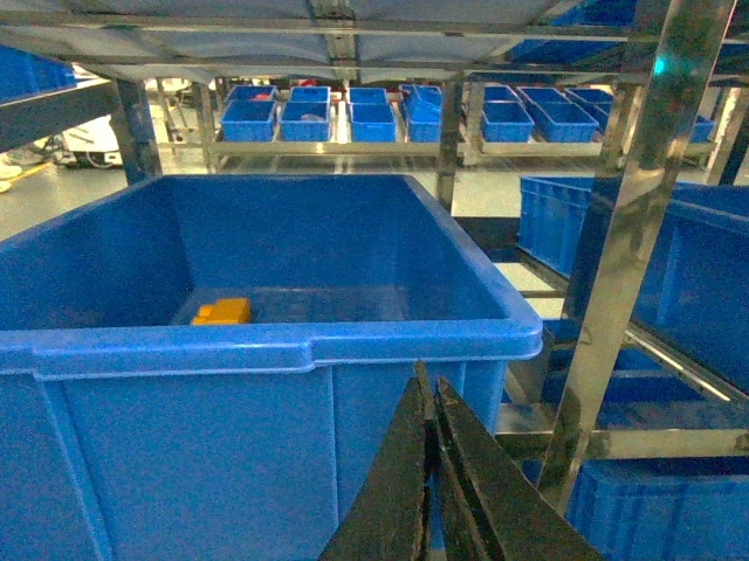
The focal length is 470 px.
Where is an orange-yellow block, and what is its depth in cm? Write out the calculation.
Pixel: (220, 311)
Opposite edges: (197, 313), (250, 310)
Size in pixels = √((250 - 197)² + (313 - 310)²) = 53 px
Actual size ≈ 6.1 cm
Depth = focal length × actual size / size in pixels = 470 × 6.1 / 53 = 54.1 cm
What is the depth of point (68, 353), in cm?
20.4
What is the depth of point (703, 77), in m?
0.276
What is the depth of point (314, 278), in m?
0.695
